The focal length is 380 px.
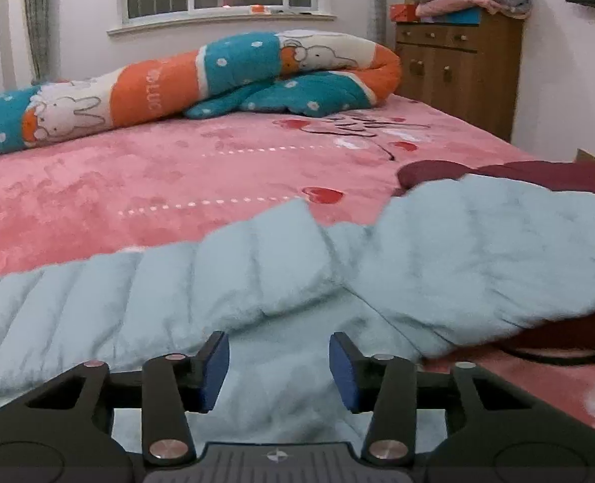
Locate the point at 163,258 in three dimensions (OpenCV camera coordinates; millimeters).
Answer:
(-96, 12, 255)

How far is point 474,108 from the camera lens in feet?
4.90

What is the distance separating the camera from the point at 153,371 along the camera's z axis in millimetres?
87

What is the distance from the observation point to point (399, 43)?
196.7 cm

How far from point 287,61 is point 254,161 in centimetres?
42.5

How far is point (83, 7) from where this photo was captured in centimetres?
168.9

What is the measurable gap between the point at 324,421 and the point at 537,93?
69.52 inches

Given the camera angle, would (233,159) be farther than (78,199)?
Yes

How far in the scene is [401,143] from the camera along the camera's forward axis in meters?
0.64

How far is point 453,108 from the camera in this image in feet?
5.33

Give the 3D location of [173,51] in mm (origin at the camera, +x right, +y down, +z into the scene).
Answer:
(-751, -1186, 2004)

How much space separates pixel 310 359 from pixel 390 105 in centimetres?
91.8

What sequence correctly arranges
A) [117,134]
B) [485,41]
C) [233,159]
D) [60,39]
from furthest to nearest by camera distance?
[60,39] → [485,41] → [117,134] → [233,159]

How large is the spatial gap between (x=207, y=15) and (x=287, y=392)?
2356 millimetres

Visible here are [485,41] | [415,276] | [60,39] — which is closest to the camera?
[415,276]

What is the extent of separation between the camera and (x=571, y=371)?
0.20 m

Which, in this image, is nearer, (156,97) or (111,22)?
(156,97)

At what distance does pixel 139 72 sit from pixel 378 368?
92.2 centimetres

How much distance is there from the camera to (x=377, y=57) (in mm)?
875

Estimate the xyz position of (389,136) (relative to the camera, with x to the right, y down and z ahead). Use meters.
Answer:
(0.174, -0.198, 0.670)

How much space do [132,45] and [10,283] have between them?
2.23 meters

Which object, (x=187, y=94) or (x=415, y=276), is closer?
(x=415, y=276)

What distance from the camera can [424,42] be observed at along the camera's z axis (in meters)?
1.72
